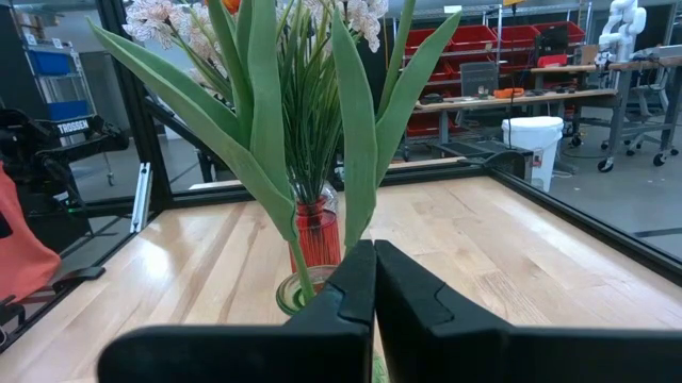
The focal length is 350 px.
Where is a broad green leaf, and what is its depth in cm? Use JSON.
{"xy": [354, 86], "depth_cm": 13.6}
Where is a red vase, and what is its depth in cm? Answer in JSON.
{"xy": [315, 219], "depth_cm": 33.1}
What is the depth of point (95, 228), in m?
2.895
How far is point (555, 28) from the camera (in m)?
4.036
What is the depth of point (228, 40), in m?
0.172
